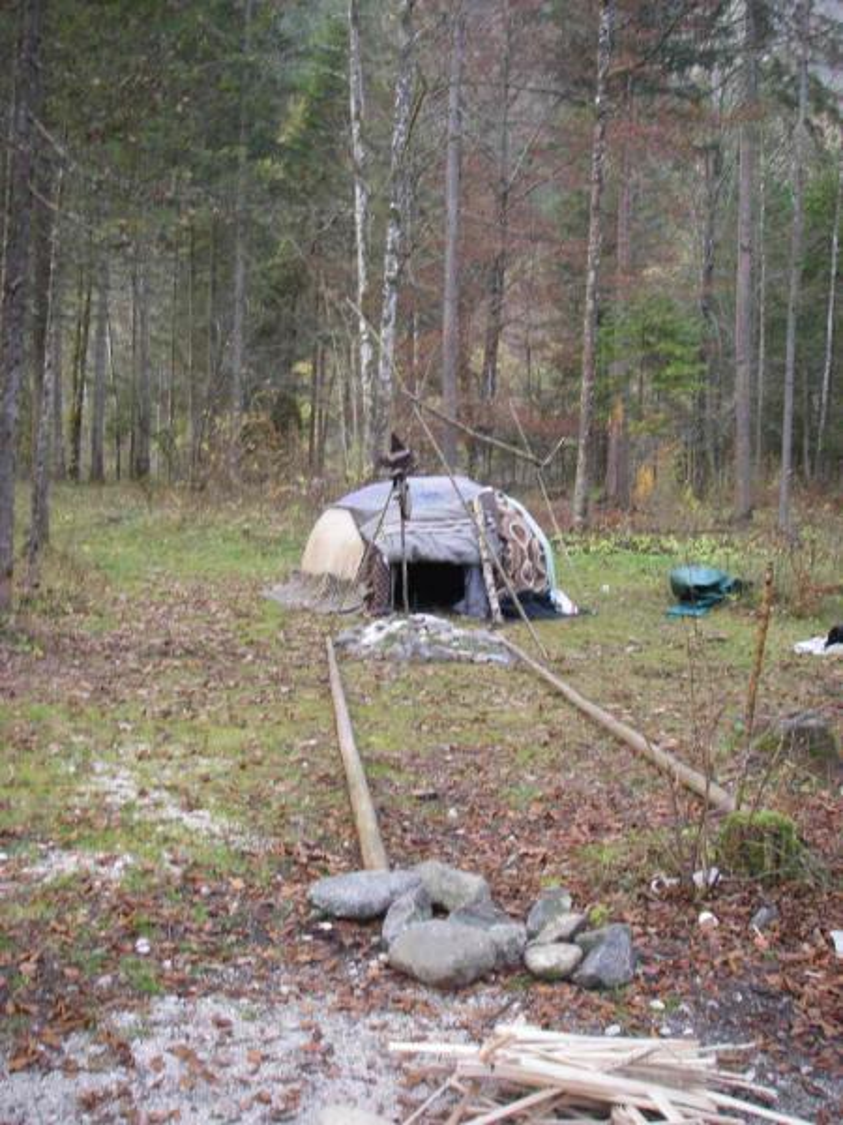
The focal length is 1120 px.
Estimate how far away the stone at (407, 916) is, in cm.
425.4
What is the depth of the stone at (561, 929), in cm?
411.3
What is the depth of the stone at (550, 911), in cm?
431.2
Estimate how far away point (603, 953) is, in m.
3.908
